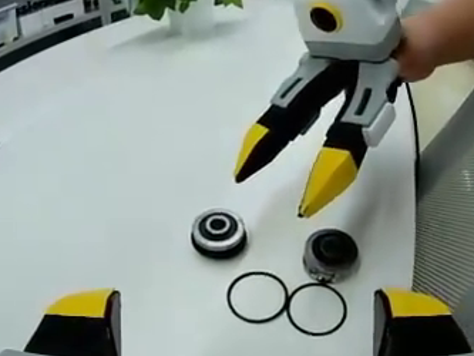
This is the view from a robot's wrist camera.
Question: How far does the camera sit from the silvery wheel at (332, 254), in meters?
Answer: The depth is 0.214 meters.

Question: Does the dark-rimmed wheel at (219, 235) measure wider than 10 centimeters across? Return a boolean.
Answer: False

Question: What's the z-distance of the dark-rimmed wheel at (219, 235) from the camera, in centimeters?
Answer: Depth: 22.7 centimeters.

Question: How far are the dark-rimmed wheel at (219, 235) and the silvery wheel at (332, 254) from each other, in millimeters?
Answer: approx 87 millimeters

